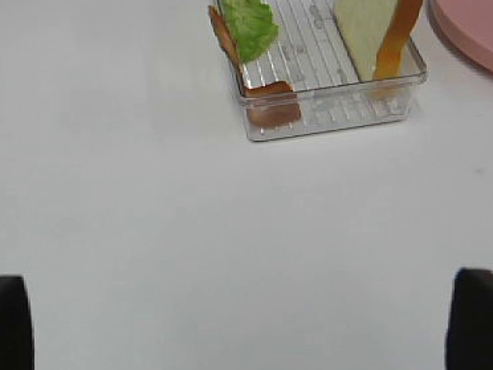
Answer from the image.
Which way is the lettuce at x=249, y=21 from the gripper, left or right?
Right
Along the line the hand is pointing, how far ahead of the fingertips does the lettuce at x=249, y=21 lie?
Approx. 402 millimetres
